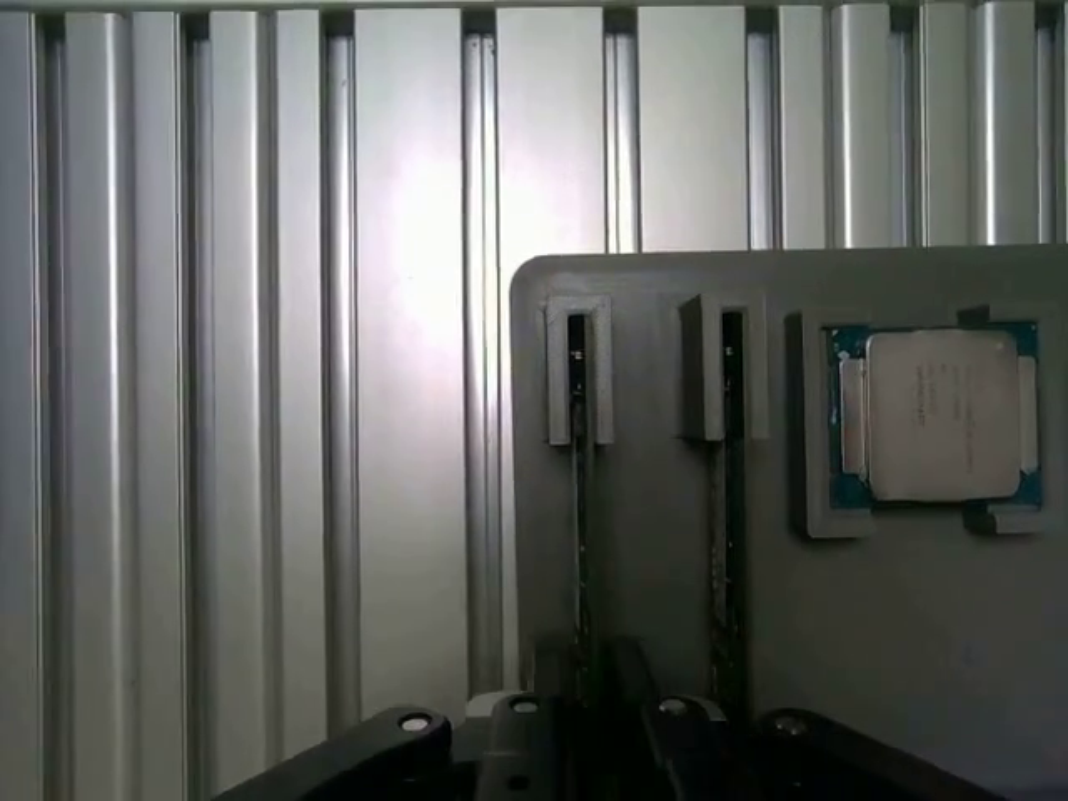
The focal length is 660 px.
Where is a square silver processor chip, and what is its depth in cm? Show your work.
Location: (943, 384)
Edge pixels: (943, 329), (943, 501)
Apparent size = 501 - 329 = 172 px
Actual size: about 4.3 cm
Distance from the camera = focal length * actual size / apparent size = 660 * 4.3 / 172 = 16.5 cm
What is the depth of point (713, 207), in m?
0.182
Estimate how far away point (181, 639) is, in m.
0.181
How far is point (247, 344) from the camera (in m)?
0.182
